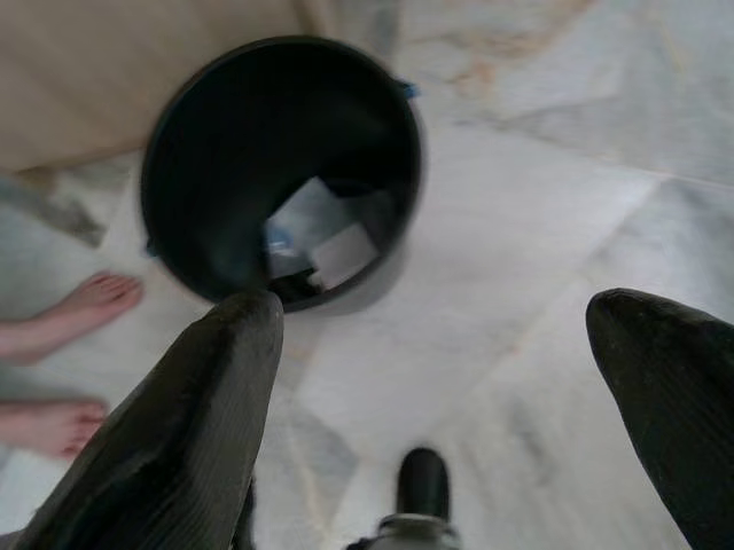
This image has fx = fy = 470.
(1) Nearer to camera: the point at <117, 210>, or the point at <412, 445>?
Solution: point at <412, 445>
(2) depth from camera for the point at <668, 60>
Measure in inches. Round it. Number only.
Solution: 28
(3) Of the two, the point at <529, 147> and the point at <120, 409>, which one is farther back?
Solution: point at <529, 147>
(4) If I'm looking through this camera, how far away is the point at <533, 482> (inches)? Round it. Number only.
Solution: 25
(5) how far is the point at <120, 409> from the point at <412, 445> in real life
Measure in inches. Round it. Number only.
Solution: 26
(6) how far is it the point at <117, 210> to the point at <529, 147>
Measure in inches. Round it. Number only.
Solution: 28
